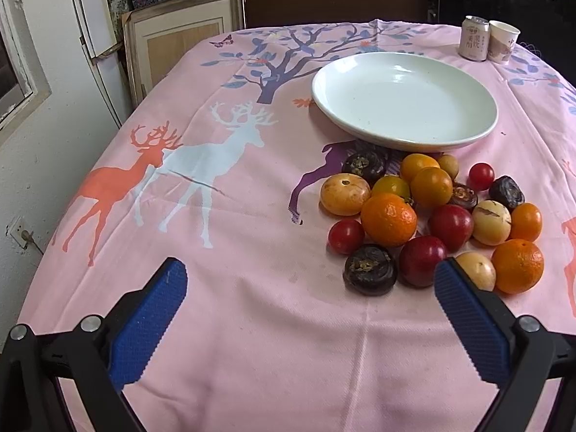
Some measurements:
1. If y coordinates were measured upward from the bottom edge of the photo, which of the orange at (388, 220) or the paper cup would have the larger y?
the paper cup
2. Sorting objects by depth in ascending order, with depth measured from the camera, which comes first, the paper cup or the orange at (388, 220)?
the orange
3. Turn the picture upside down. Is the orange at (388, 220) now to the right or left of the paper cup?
right
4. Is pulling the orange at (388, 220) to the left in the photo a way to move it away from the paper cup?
yes
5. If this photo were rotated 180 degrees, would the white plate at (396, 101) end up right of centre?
no
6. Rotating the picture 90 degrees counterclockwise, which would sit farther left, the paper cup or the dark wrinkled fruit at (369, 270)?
the paper cup
